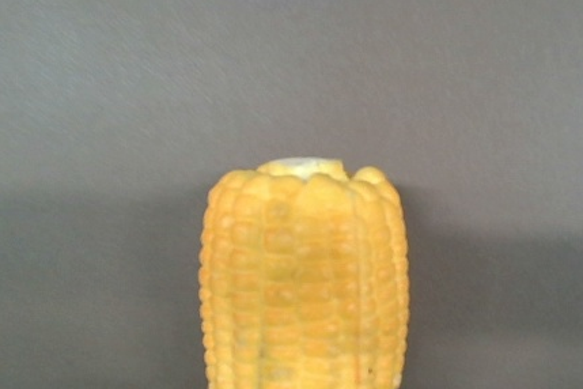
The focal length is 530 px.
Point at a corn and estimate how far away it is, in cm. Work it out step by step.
Location: (305, 268)
Opposite edges: (205, 350), (404, 350)
Size in pixels = 404 − 205 = 199 px
Physical size ≈ 5.0 cm
Distance from the camera = focal length × physical size / size in pixels = 530 × 5.0 / 199 = 13.3 cm
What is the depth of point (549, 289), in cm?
16.1
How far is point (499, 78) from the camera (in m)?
0.15
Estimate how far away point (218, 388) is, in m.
0.13
